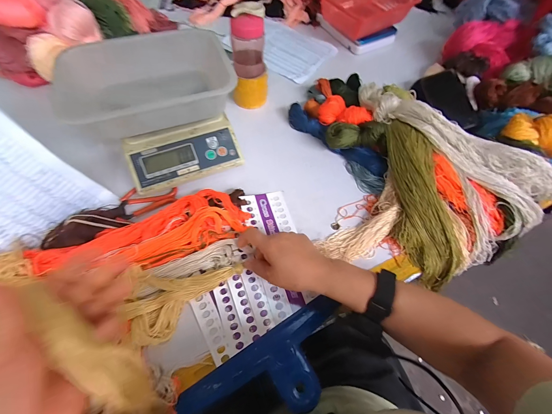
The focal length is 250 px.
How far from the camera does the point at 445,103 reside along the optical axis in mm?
589

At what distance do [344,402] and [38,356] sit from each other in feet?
1.21

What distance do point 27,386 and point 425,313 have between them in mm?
373

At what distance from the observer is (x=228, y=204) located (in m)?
0.44

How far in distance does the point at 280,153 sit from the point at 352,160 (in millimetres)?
157

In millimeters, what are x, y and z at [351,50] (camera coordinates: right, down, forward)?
(226, -467, 737)

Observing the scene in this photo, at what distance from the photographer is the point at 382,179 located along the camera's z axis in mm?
496

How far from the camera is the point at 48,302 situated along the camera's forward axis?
19.3 cm

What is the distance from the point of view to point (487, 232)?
43.7 cm

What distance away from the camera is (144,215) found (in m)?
0.44

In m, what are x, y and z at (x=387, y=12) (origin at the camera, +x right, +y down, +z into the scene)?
(0.333, -0.581, 0.736)

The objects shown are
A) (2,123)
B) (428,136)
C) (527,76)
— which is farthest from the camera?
(527,76)

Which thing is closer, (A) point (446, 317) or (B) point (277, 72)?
(A) point (446, 317)

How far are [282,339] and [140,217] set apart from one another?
31.5 centimetres

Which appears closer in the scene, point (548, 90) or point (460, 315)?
point (460, 315)

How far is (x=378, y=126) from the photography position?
488 mm

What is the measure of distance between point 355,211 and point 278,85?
397mm

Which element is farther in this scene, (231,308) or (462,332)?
(231,308)

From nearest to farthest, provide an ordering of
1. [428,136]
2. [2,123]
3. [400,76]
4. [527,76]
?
[2,123] → [428,136] → [527,76] → [400,76]

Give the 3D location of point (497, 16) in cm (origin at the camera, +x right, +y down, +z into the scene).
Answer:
(60.5, -52.1, 67.3)

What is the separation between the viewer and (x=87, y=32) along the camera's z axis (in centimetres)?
54.1

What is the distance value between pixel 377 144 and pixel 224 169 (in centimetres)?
31.2

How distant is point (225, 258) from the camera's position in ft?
1.33
